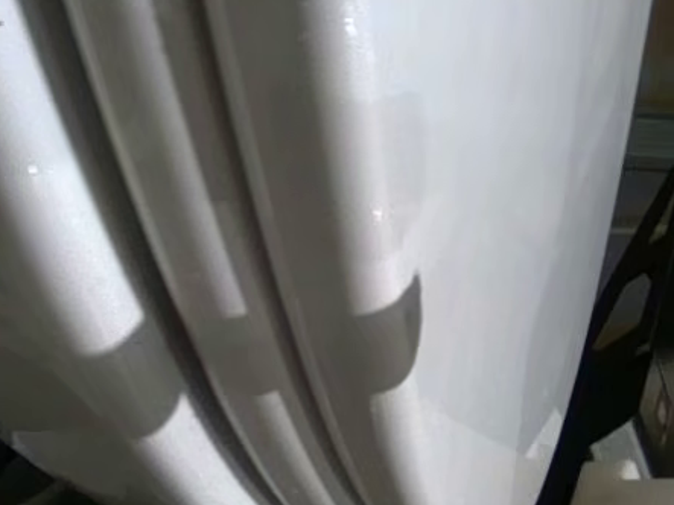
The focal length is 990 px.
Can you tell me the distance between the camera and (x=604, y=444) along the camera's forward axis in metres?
0.536

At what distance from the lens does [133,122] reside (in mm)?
126

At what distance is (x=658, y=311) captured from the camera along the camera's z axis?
2.043 feet

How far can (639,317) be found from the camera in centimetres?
63.1
